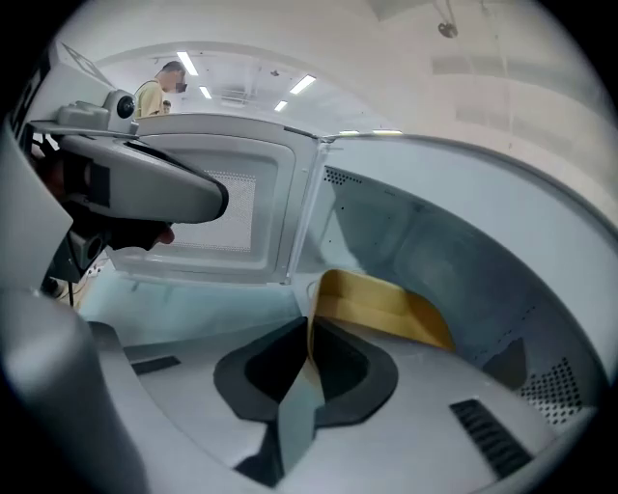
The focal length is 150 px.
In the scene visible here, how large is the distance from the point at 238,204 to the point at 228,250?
0.255 feet

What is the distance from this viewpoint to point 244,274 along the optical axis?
23.1cm

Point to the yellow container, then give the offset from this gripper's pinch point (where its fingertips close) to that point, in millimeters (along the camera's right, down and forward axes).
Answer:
[386,312], offset (102, 32, 57)

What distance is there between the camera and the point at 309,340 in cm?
9.6

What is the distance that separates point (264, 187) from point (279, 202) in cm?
2.7

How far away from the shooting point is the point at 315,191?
179mm

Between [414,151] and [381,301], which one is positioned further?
[381,301]

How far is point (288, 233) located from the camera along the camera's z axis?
0.682 ft

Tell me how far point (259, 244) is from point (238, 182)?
9.5 centimetres

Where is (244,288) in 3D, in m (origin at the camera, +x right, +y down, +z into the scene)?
(-0.120, 0.079, 0.243)

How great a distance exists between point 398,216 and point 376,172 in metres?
0.23

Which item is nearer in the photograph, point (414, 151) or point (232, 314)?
point (414, 151)

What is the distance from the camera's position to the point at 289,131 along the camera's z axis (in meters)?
0.14

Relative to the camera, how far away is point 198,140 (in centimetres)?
11.1

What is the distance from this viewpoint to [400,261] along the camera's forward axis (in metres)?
0.33

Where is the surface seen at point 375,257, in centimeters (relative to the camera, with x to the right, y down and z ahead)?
(15.1, 2.8, 32.9)

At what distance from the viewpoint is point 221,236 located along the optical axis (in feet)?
0.64

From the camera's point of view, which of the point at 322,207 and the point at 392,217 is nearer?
the point at 322,207
